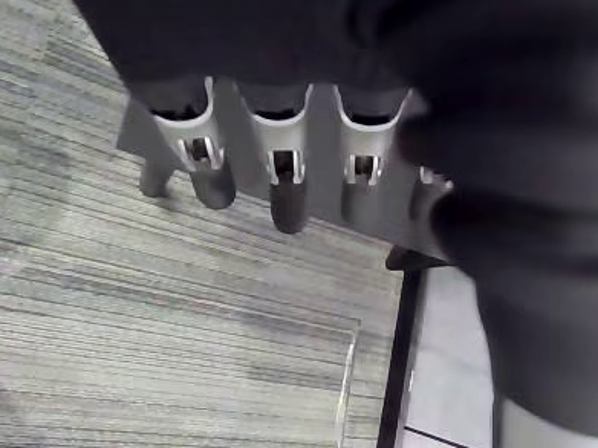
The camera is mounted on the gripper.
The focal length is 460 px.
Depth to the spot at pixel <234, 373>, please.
60.0 centimetres.
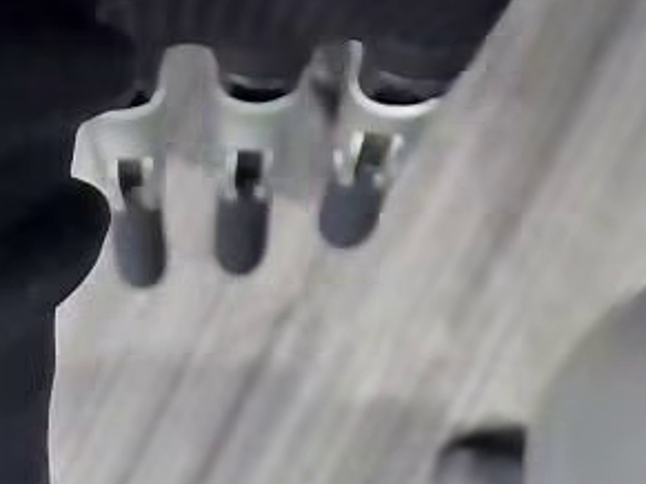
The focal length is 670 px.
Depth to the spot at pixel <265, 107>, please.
11.7 centimetres.
